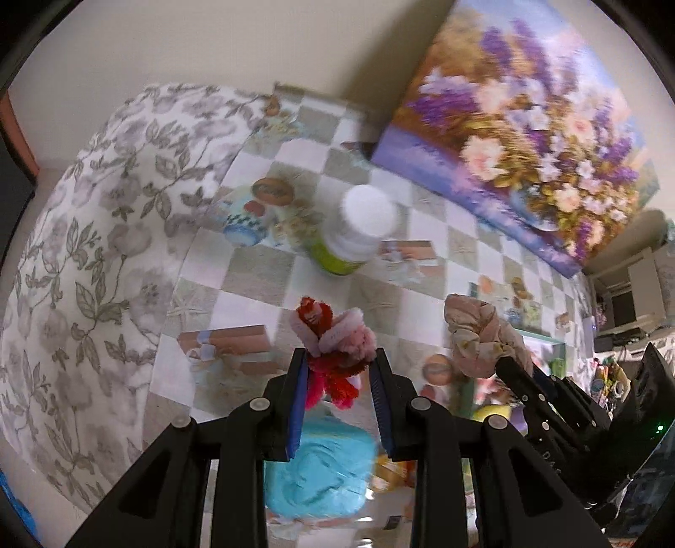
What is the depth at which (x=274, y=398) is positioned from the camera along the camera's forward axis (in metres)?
0.081

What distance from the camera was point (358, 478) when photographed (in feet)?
0.502

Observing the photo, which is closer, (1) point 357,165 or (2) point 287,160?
(2) point 287,160

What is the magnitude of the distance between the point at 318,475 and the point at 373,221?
0.194 metres

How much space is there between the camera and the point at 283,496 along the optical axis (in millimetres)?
134

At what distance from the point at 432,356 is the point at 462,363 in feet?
0.368

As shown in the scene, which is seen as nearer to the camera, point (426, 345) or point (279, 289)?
point (279, 289)

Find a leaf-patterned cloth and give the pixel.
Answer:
[85, 253]

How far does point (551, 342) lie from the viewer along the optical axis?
36.0cm

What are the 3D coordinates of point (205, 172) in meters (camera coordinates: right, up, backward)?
(-0.165, 0.148, -0.272)

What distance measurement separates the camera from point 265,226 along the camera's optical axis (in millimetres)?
278

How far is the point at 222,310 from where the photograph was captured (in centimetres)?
24.1

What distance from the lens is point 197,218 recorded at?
25.6cm

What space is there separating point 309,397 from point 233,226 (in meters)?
0.217

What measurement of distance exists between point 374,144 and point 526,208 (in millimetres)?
291

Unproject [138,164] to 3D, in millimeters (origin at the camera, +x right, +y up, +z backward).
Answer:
(-272, 172, -246)

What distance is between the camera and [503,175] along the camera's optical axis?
316 millimetres

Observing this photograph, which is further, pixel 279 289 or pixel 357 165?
pixel 357 165
